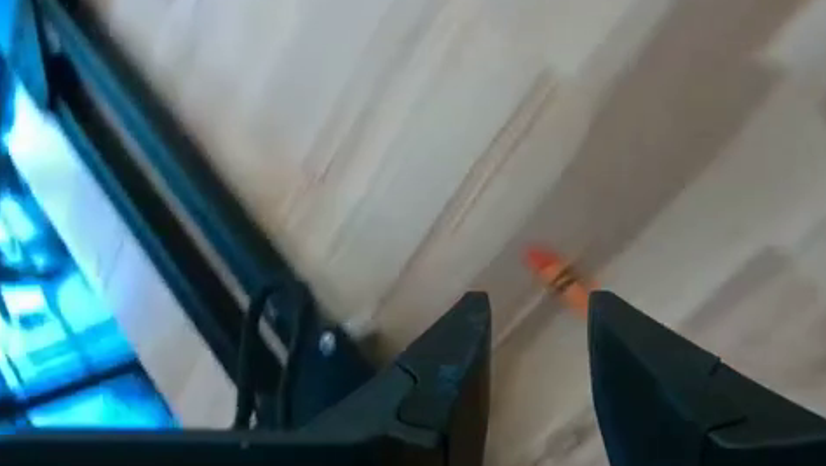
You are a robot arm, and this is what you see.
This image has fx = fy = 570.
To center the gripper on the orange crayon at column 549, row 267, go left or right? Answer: right
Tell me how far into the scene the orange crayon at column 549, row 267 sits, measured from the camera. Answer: 223 mm
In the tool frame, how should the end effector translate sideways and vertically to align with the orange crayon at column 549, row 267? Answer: 12 mm to the right, then 38 mm down
